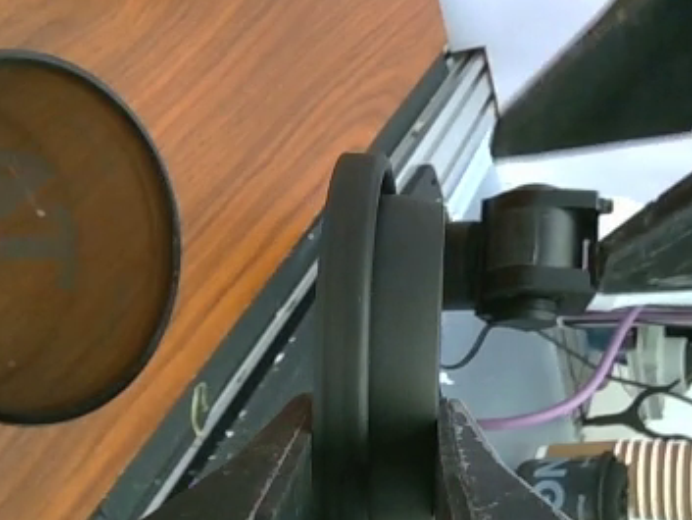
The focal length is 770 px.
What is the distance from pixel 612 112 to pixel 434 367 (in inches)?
4.35

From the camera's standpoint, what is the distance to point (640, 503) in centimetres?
73.8

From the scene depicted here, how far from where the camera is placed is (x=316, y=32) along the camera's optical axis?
0.485 m

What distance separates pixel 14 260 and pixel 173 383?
0.419 ft

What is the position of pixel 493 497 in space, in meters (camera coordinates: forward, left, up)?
(0.089, -0.018, -0.028)

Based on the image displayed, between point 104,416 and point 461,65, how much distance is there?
0.532 m

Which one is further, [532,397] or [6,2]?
[532,397]

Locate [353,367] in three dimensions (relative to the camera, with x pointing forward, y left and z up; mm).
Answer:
(125, -1, -18)

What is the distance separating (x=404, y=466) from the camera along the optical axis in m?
0.128

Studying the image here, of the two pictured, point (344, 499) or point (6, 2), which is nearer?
point (344, 499)

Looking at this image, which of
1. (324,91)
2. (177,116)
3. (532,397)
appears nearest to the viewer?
(177,116)

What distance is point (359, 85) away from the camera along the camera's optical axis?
53.4cm

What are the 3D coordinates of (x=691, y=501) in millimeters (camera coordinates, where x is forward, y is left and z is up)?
(717, -340, -238)

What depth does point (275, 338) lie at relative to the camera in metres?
0.436

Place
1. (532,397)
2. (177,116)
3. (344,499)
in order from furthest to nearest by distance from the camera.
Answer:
(532,397), (177,116), (344,499)

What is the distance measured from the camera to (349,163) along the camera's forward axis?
147mm

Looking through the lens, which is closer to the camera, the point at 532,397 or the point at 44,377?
the point at 44,377

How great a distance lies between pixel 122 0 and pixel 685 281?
27.6cm

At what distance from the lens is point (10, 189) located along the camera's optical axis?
9.41 inches

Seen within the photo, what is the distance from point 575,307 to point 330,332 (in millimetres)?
369

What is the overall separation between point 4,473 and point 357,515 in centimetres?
20.4

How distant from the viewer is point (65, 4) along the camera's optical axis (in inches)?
12.52

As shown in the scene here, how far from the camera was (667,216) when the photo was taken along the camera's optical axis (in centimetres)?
15.3
